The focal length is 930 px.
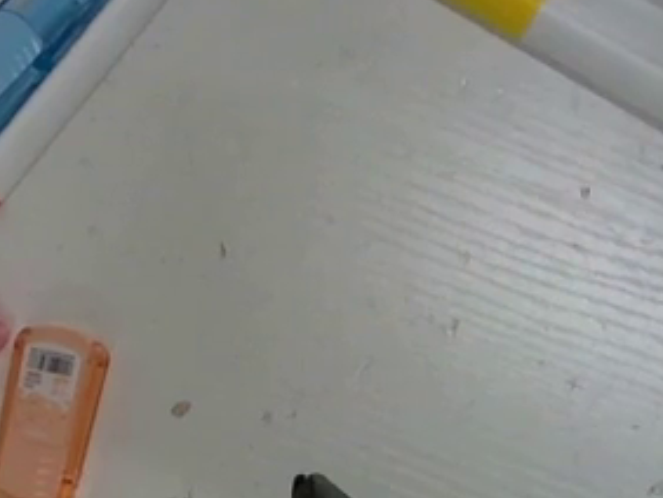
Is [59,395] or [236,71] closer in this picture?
[59,395]

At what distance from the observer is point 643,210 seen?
0.900ft

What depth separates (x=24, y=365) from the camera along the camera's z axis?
0.826 ft

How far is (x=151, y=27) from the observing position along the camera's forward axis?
28.3 centimetres

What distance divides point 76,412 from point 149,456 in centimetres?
2.5

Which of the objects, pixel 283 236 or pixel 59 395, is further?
pixel 283 236

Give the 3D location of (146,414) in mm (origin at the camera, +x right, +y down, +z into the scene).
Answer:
(-53, 47, 261)

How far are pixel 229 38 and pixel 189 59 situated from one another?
0.013m

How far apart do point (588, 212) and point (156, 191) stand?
0.121 m

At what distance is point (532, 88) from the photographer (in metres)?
0.281

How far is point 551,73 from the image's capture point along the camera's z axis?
282 mm

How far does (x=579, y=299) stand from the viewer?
269 mm

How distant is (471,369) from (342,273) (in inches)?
1.76

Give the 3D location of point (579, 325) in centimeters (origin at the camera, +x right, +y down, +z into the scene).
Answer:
(6.7, 2.2, 26.8)

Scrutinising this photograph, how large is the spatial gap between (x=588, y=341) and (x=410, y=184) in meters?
0.065

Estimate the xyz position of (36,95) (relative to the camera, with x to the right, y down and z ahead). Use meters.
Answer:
(-0.086, -0.046, 0.270)

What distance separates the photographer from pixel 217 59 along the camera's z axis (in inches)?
11.07

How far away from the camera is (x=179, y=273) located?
269 millimetres

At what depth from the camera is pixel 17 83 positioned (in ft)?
0.876

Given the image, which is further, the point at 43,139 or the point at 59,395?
the point at 43,139

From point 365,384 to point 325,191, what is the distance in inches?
2.21
